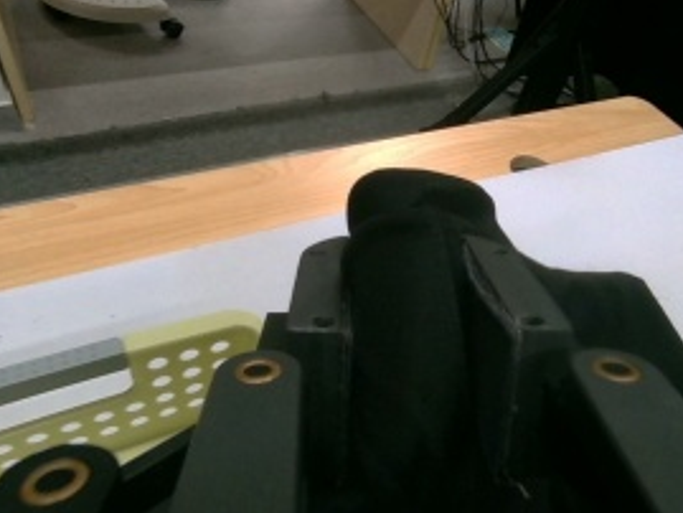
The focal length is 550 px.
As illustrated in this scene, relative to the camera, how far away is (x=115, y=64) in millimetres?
1538

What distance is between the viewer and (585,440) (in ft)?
0.209

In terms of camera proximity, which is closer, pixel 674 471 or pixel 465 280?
pixel 674 471

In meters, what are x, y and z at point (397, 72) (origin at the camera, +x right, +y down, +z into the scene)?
(0.178, -0.584, 1.741)

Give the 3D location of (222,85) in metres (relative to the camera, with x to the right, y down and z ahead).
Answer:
(-0.336, -0.484, 1.554)

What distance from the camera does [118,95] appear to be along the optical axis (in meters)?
1.455

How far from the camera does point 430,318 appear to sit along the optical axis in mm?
92

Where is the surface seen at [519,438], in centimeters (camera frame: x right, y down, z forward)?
(2.5, 2.5, 7.7)

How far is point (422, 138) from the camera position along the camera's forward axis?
1.830 feet

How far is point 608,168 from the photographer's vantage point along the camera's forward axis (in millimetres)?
540

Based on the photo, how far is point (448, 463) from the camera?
0.080 m

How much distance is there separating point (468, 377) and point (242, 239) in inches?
13.27

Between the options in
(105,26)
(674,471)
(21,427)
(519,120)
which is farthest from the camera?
(105,26)

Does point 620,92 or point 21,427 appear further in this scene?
point 620,92

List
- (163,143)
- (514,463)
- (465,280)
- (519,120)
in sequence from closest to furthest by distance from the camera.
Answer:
(514,463)
(465,280)
(519,120)
(163,143)

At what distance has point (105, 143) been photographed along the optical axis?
4.382ft

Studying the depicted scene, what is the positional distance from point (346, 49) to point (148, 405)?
1.678 metres

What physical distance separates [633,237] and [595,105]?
0.817 ft

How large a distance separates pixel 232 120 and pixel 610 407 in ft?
4.862

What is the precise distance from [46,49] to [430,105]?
3.620 ft

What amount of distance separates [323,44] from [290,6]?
25.5 cm

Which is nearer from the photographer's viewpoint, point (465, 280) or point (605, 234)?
point (465, 280)

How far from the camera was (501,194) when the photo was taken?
488 millimetres
